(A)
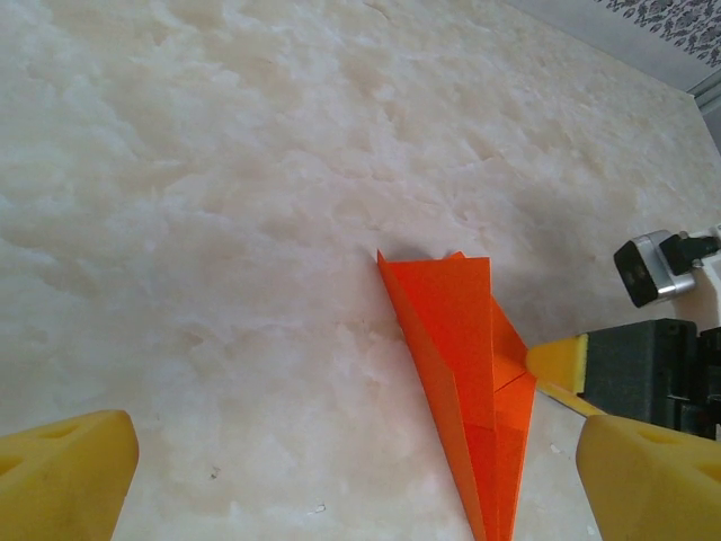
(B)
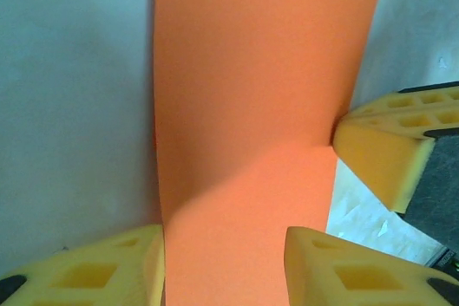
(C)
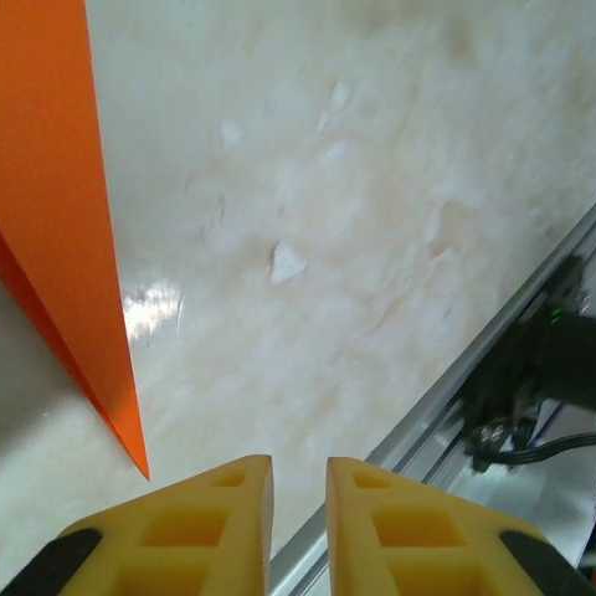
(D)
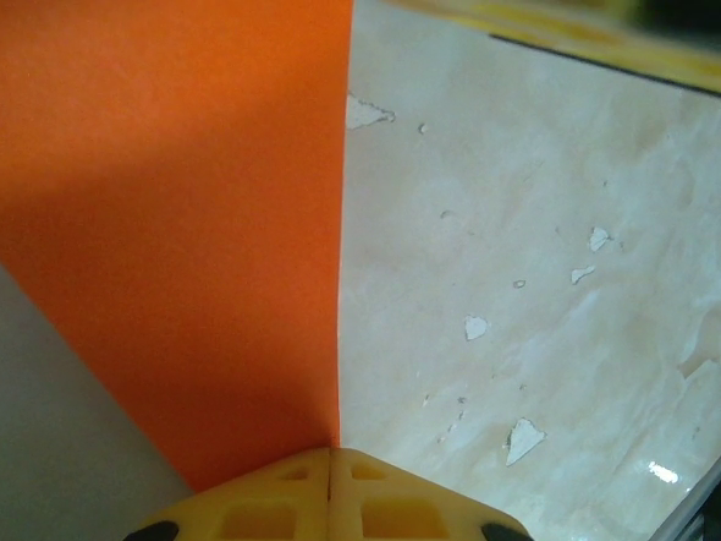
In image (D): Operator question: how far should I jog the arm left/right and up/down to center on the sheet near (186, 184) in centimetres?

2.0 centimeters to the left / 5.7 centimeters up

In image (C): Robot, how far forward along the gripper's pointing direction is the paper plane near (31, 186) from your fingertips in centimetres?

Approximately 2.4 centimeters

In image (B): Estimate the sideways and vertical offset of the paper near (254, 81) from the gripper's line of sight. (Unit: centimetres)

0.9 centimeters to the right / 3.5 centimeters up

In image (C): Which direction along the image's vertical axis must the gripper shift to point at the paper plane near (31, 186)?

Up

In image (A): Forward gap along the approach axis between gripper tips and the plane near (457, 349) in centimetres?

Approximately 14.8 centimeters

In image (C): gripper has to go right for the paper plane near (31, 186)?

No

